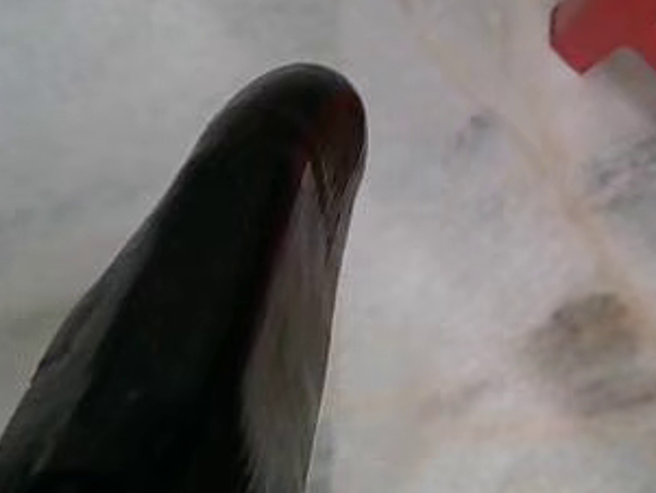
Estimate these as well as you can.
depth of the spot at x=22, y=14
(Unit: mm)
The camera is 748 millimeters from the spot at x=22, y=14.

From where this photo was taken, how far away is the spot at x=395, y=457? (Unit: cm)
That's 69.5 centimeters.

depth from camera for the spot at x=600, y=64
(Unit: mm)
The camera is 703 millimeters from the spot at x=600, y=64.

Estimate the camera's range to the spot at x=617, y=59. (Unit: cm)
It's about 70.2 centimeters away.

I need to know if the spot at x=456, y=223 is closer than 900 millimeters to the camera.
yes

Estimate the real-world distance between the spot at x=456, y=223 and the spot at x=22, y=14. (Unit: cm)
Roughly 40.0 centimeters in a straight line.

